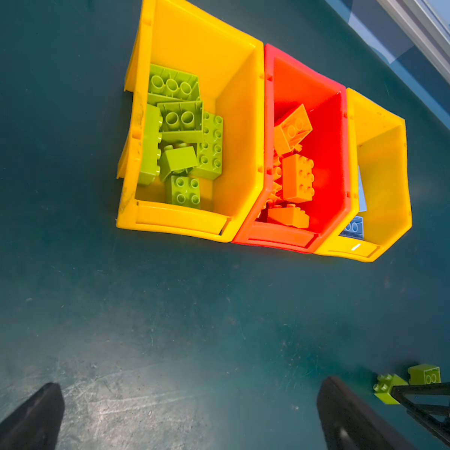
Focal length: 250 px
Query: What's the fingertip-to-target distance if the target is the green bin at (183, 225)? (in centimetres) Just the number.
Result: 16.1
